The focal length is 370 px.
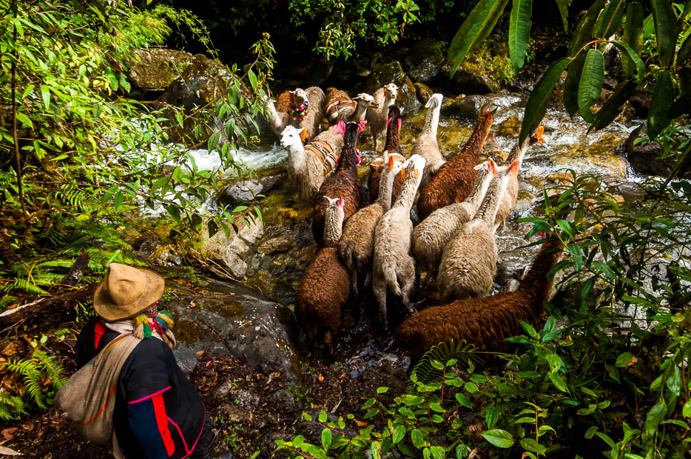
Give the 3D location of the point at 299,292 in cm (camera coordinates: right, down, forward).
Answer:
(-52, 70, 426)

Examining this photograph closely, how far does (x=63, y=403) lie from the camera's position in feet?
7.09

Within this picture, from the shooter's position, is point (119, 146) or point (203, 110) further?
point (119, 146)

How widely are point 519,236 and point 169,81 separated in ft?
30.8

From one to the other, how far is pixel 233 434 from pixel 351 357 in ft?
5.14

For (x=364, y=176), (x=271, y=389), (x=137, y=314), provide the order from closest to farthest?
(x=137, y=314) < (x=271, y=389) < (x=364, y=176)

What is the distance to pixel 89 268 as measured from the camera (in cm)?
367

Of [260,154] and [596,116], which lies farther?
[260,154]

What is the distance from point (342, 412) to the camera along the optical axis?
11.7ft

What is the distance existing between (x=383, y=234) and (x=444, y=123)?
624 centimetres

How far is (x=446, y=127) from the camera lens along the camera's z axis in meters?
9.57

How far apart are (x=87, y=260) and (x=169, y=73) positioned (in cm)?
775

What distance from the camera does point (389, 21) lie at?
33.6 ft

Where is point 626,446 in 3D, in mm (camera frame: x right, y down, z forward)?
(1134, 871, 1514)

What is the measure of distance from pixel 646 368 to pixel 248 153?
9.01 m

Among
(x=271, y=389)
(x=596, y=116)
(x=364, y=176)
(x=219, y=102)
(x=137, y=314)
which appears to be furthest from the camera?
(x=364, y=176)

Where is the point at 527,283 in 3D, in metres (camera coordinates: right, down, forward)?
(1.78, 0.52, 3.62)

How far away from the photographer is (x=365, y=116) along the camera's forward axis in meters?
9.20

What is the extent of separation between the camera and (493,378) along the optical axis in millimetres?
2294

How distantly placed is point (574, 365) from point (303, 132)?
22.6 feet

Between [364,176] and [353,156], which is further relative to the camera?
[364,176]

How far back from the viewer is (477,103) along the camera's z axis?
972 centimetres

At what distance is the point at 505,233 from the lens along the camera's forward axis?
5832 mm
